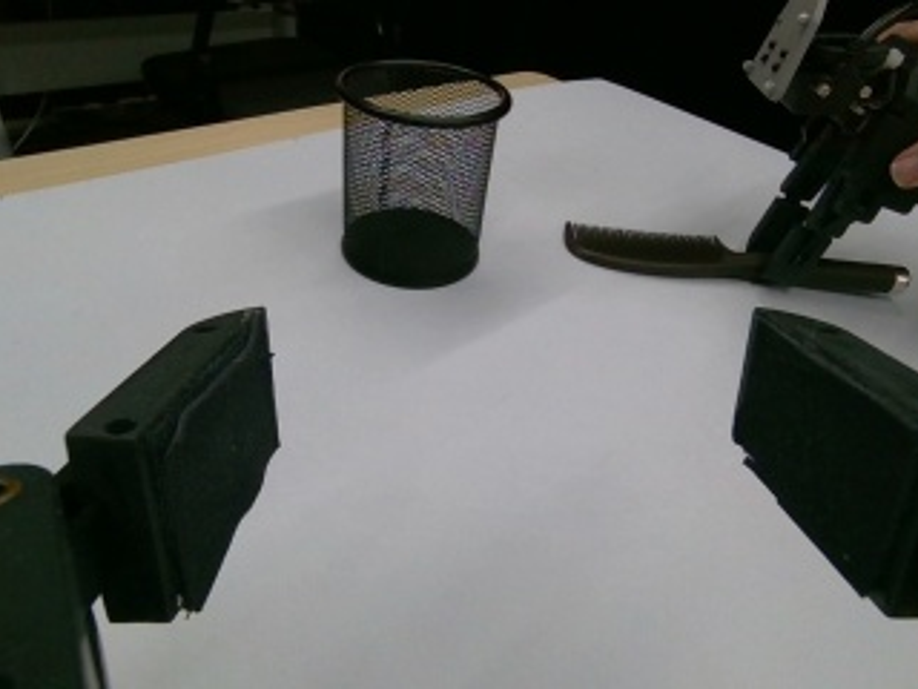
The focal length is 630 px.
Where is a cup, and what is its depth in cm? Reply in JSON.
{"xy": [411, 202], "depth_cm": 31.9}
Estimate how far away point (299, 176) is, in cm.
44.1
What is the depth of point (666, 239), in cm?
40.4
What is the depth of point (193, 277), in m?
0.338
